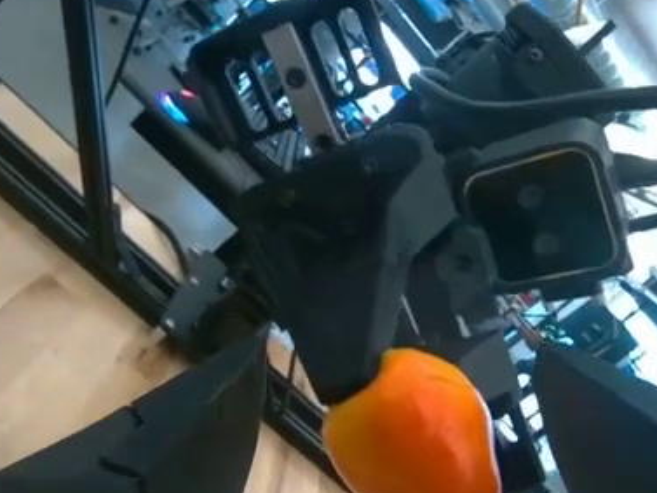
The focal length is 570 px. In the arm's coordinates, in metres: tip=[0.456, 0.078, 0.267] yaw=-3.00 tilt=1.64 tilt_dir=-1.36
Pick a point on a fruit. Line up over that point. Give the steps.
Fruit: pixel (415, 438)
Going straight down, the gripper lands at: (411, 362)
Error right in the picture: about 0.006 m
Error up in the picture: about -0.013 m
Picture right, in the arm's axes = (cos(yaw), sin(yaw)) = (cos(-3.00), sin(-3.00)) = (-0.990, -0.141)
Picture up, in the arm's axes = (-sin(yaw), cos(yaw)) = (0.141, -0.990)
Move = error right * picture right + error up * picture up = 0.006 * (-0.990, -0.141) + (-0.013) * (0.141, -0.990) = (-0.008, 0.012) m
Target = tip + move = (0.456, 0.078) + (-0.008, 0.012) = (0.448, 0.090) m
Length of the move = sqrt((-0.008)^2 + 0.012^2) = 0.014 m
Lined up to begin with (within 0.02 m)? 0.014 < 0.02, so yes
